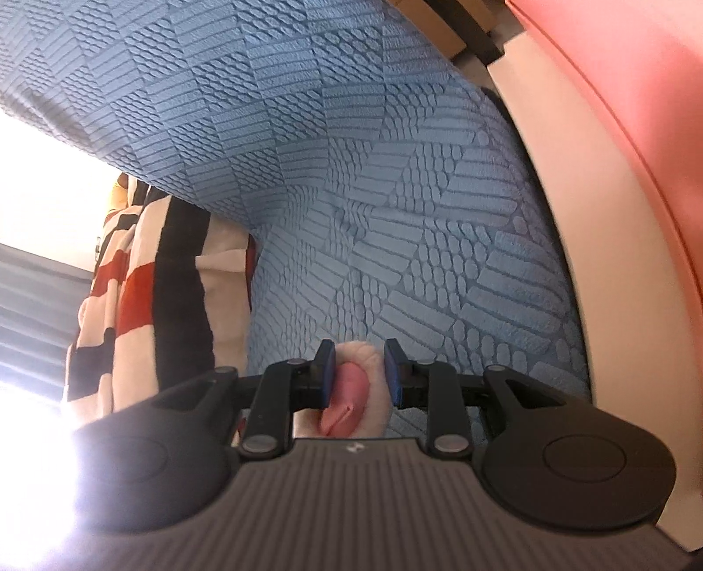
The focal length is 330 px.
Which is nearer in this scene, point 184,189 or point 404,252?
point 404,252

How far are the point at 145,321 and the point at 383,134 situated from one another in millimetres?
341

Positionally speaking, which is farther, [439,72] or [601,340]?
[439,72]

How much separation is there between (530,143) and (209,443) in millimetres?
204

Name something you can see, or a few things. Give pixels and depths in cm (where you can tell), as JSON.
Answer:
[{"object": "blue textured cushion", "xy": [351, 175], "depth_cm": 28.3}, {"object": "white fluffy band", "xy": [371, 353]}]

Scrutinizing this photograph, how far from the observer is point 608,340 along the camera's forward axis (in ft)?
0.367

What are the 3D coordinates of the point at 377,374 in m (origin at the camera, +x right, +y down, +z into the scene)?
(0.006, 0.035, 0.120)

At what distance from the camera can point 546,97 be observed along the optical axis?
0.507 feet

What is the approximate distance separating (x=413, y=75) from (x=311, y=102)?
0.089m

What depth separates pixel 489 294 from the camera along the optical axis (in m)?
0.155

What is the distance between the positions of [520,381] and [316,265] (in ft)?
0.758

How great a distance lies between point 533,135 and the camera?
0.162 m

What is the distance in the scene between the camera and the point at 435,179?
0.204 metres

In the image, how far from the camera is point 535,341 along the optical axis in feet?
0.431

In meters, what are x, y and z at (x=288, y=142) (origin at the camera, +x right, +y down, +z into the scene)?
(-0.068, -0.132, 0.287)

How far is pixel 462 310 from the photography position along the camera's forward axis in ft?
0.546

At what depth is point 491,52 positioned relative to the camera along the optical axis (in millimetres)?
193
